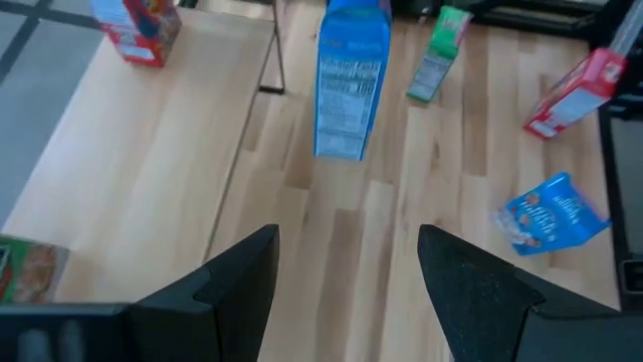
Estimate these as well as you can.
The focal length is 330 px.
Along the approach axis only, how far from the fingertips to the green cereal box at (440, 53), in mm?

Something like 379mm.

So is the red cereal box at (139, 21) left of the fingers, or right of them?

My answer: left.

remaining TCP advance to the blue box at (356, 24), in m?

Around 0.094m to go.

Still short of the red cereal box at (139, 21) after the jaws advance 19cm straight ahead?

Yep

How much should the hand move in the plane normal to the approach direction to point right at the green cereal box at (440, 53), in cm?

You'd move 14.8cm to the right and 7.1cm up.

